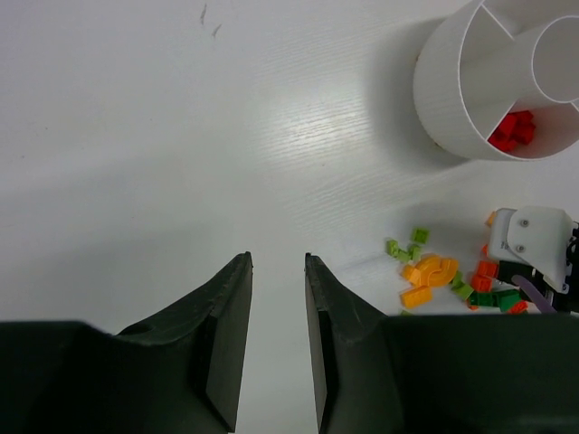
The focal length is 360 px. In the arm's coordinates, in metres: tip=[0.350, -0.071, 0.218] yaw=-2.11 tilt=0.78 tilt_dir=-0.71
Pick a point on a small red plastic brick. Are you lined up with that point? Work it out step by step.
Small red plastic brick: pixel (481, 284)
Spot straight below the gripper: (250, 214)
Offset right in the image: about 0.262 m
Offset up in the image: about -0.087 m
Image right, in the arm's axes = (cos(yaw), sin(yaw)) = (cos(-2.11), sin(-2.11)) = (-0.513, -0.858)
Image up, in the arm's axes = (-sin(yaw), cos(yaw)) = (0.858, -0.513)
Move = offset right * image right + offset up * image up = 0.262 * (-0.513, -0.858) + (-0.087) * (0.858, -0.513) = (-0.209, -0.180) m
Target = tip + move = (0.350, -0.071) + (-0.209, -0.180) = (0.141, -0.251) m
Distance to move = sqrt((-0.209)^2 + (-0.180)^2) = 0.276 m
Lined up (within 0.02 m)? 0.276 >= 0.02, so no
